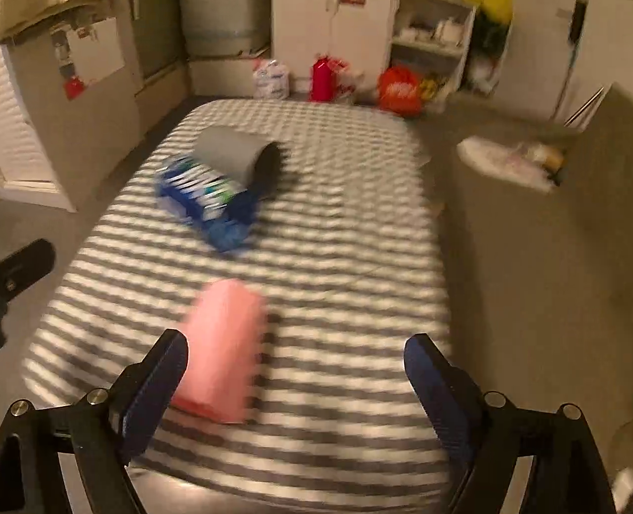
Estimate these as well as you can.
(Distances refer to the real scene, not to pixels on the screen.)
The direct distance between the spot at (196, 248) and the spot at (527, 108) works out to 181 centimeters.
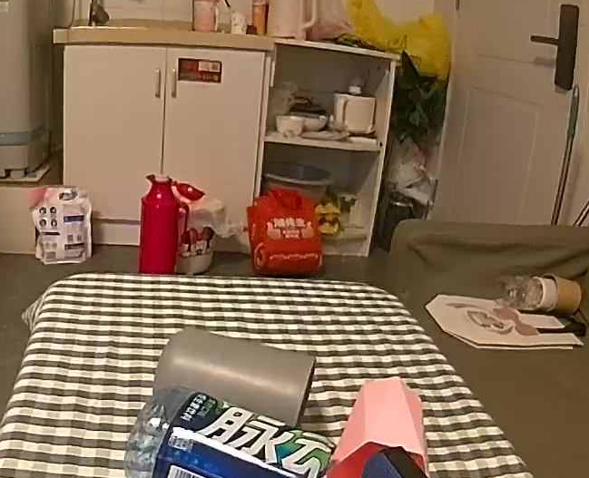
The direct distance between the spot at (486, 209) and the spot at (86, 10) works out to 171 centimeters.
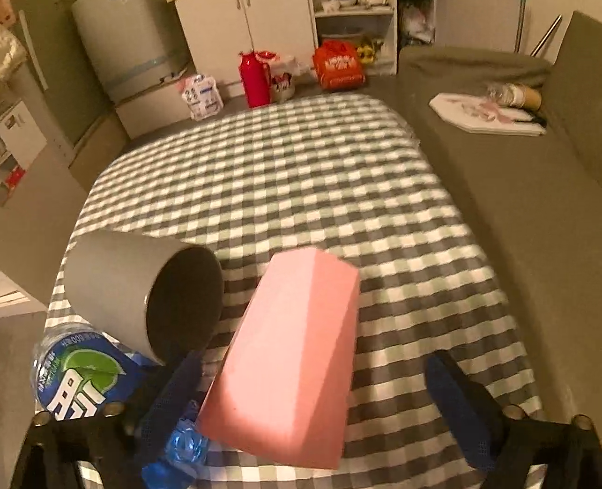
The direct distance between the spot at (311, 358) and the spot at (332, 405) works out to 2 centimeters.
